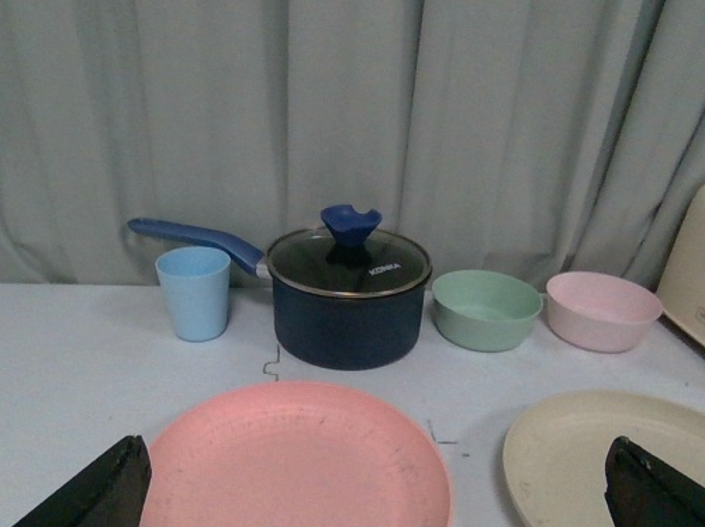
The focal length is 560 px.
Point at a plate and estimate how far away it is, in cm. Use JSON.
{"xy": [297, 510], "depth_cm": 41.2}
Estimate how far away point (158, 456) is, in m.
0.428
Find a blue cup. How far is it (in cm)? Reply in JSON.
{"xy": [194, 273], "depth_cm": 61.0}
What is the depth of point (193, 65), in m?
0.541
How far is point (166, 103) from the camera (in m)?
0.560
